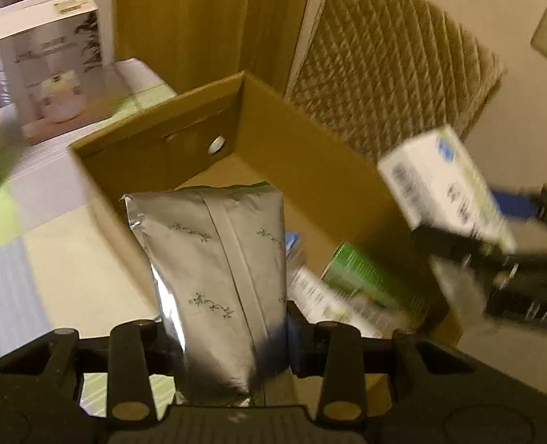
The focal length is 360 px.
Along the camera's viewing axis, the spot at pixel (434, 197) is 19.8 centimeters out.
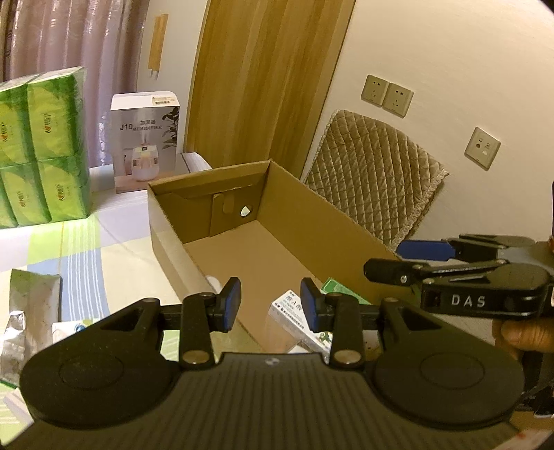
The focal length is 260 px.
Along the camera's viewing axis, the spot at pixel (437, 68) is 52.6 centimeters out.
